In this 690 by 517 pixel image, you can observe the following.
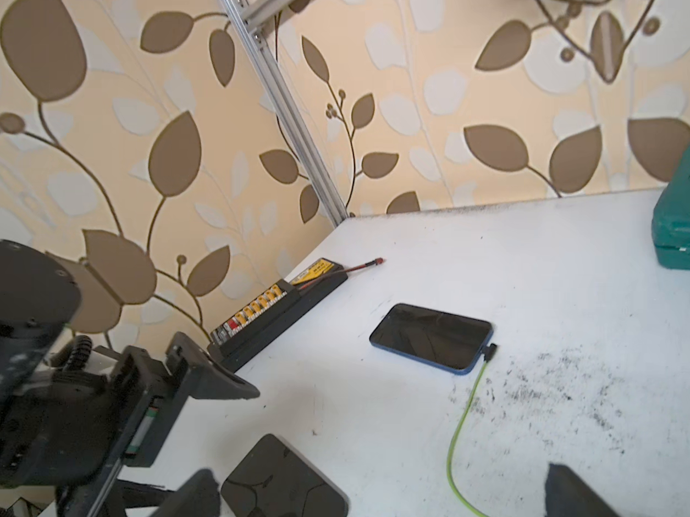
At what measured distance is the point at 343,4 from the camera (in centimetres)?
63.3

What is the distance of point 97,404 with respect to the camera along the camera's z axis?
255 mm

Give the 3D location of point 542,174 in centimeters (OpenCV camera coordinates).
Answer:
(31.6, -12.3, 57.2)

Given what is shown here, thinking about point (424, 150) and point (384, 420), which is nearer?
point (384, 420)

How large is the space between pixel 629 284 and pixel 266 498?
1.366 feet

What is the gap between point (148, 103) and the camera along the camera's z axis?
68.0cm

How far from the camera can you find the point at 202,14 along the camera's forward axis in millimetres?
736

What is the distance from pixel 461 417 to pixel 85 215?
24.59 inches

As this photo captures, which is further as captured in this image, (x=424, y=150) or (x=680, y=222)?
(x=424, y=150)

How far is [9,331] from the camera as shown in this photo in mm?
185

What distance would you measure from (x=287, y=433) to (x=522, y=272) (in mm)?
340

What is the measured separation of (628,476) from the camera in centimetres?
23.1

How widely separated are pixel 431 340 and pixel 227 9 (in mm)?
712

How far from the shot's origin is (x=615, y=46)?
17.22 inches

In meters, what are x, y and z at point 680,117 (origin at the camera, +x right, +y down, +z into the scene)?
(0.413, -0.161, 0.431)

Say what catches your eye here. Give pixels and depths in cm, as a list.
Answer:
- small black plug (487, 351): 37.2 cm

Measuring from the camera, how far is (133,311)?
0.669 metres

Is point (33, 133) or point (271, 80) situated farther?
point (271, 80)
